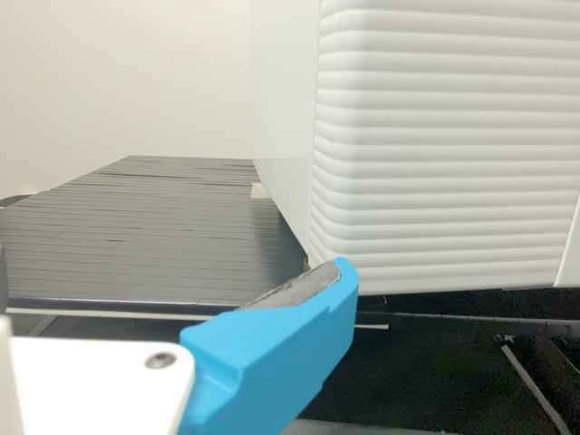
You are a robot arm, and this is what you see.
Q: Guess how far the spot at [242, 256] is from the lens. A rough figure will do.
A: The spot at [242, 256] sits about 37 cm away.
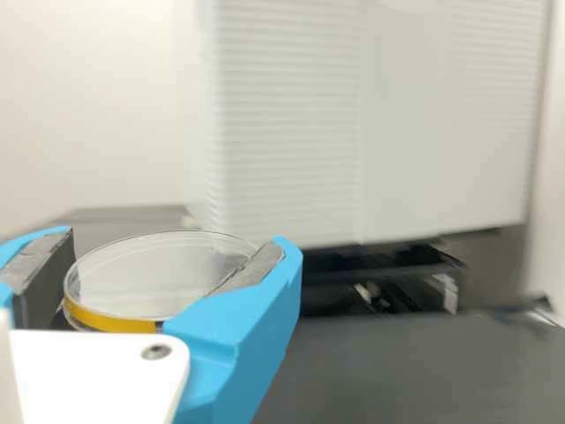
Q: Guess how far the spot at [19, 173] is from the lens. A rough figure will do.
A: The spot at [19, 173] sits about 98 cm away.
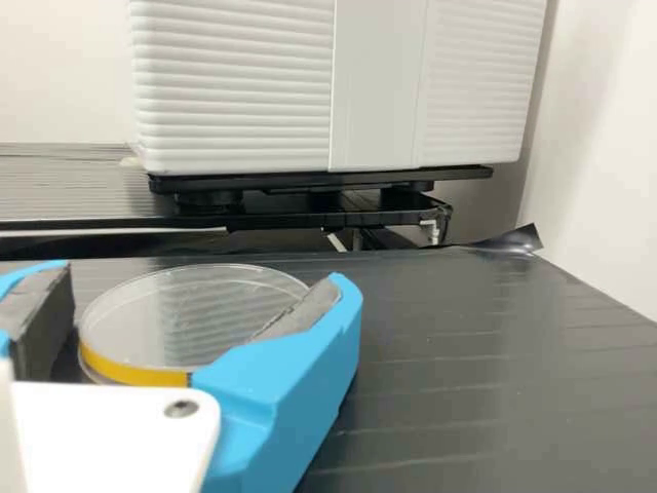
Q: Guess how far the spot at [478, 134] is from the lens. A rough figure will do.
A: The spot at [478, 134] sits about 37 cm away.
